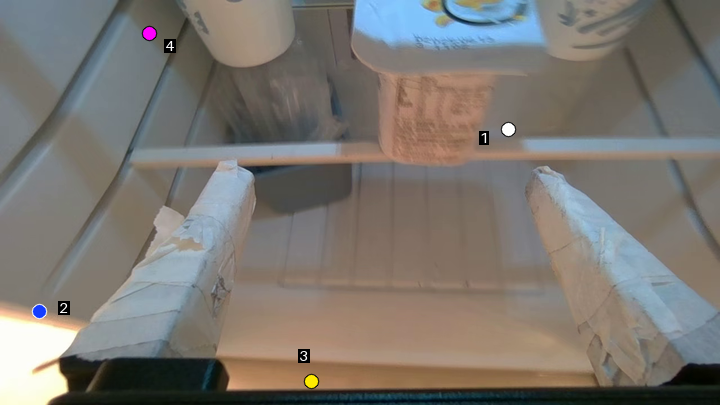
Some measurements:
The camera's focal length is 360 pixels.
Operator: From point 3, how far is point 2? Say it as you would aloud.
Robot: Twenty-one centimetres
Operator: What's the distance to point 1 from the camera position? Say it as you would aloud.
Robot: Thirty-five centimetres
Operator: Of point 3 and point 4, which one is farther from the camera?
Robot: Point 3
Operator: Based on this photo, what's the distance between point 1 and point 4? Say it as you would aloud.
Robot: Thirty centimetres
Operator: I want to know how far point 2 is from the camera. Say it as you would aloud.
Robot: Sixteen centimetres
